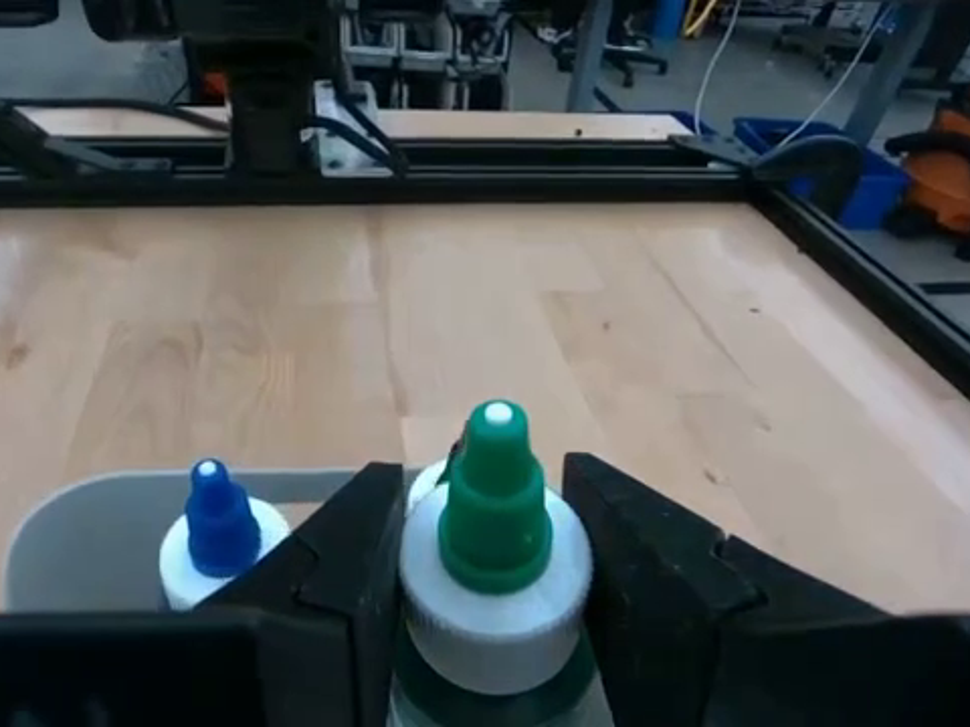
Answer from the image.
### If every pixel's x is replaced by the image width minus x, which side of the green-tipped bottle at 496,528 does the blue-tipped land on, right or left?
right

### Seen from the reverse side of a transparent slide of this photo, which side of the green-tipped bottle at 496,528 is the blue-tipped on: right or left?
right

### In a depth visualization where nearer surfaces are drawn brighter, which would appear brighter, the green-tipped bottle at 496,528 or the blue-tipped?
the green-tipped bottle

